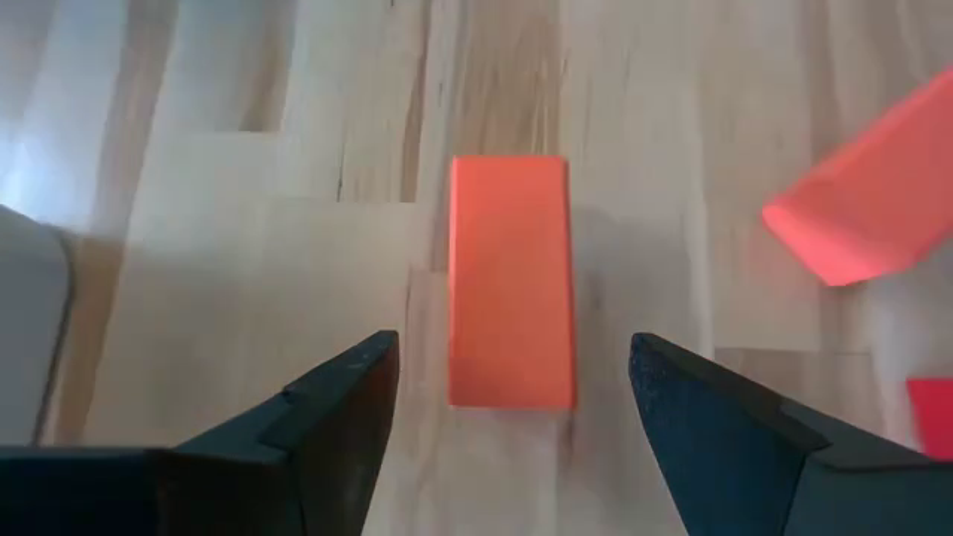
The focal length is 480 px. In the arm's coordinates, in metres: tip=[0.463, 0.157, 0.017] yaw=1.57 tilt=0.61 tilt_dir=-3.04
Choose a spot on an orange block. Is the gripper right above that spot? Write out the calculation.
Orange block: pixel (511, 367)
Spot straight below the gripper: (524, 356)
Offset right in the image ≈ -0.003 m
Offset up in the image ≈ -0.003 m
Image right, in the arm's axes = (cos(yaw), sin(yaw)) = (cos(1.57), sin(1.57)) = (0.001, 1.000)
Image up, in the arm's axes = (-sin(yaw), cos(yaw)) = (-1.000, 0.001)
Move = offset right × image right + offset up × image up = -0.003 × (0.001, 1.000) + (-0.003) × (-1.000, 0.001) = (0.003, -0.003) m
Goal = tip + move = (0.463, 0.157) + (0.003, -0.003) = (0.466, 0.154) m
Distance to move = √(0.003² + (-0.003)²) = 0.004 m
Lined up (within 0.02 m)? 0.004 < 0.02, so yes
